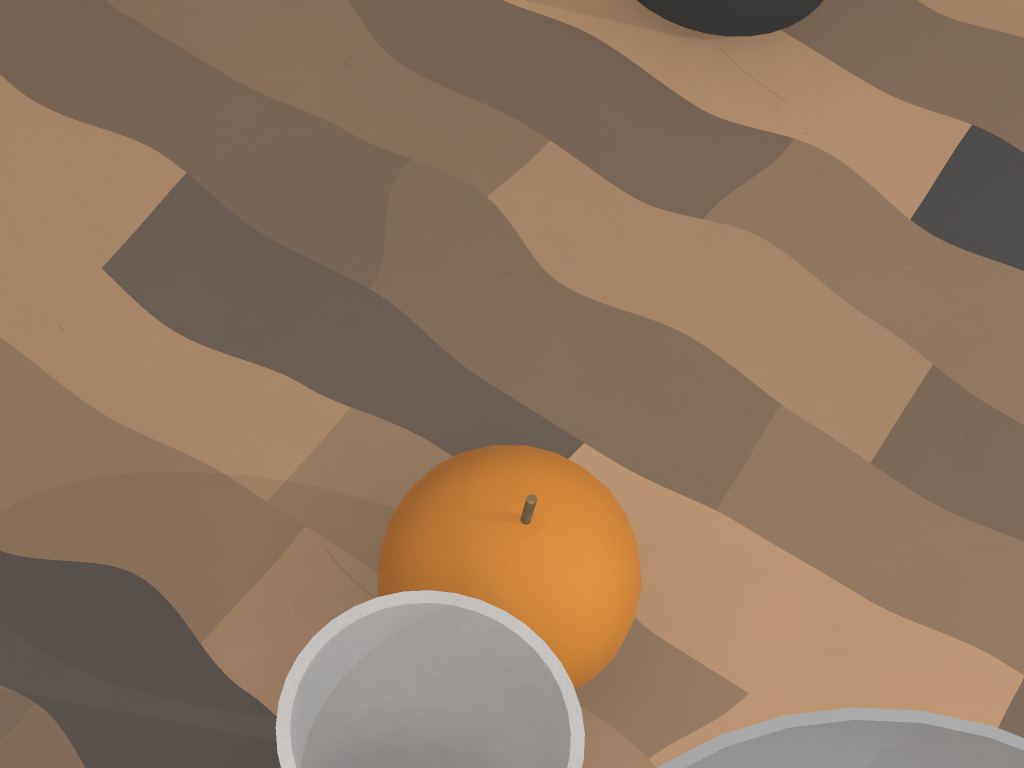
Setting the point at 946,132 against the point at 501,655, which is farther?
the point at 946,132

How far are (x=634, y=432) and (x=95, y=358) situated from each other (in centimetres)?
14.4

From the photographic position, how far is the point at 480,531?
541 mm

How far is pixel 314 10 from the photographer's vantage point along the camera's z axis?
2.254 ft

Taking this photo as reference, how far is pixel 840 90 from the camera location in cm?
69.8

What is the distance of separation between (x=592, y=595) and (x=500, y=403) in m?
0.097

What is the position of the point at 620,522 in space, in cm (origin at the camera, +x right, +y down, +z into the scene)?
(2.6, 3.3, 55.7)

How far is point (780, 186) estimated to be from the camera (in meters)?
0.676

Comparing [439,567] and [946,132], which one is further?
[946,132]

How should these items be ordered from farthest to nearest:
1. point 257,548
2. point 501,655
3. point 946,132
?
point 946,132 → point 257,548 → point 501,655

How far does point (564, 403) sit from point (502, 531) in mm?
95

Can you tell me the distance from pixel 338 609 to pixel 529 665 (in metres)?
0.092

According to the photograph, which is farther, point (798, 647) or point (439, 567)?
point (798, 647)

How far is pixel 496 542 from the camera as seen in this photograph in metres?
0.540

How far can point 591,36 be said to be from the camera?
0.696m

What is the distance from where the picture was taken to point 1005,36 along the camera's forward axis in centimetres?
71.7

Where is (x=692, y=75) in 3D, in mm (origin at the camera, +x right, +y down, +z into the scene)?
(53, -91, 693)

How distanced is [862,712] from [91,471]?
20.7cm

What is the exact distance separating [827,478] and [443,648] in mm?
149

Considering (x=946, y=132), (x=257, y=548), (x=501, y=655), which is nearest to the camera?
(x=501, y=655)

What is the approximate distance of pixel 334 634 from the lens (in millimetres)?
501

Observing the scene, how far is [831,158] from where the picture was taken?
68.4 centimetres

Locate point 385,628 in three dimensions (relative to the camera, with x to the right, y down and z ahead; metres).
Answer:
(-0.028, 0.053, 0.513)
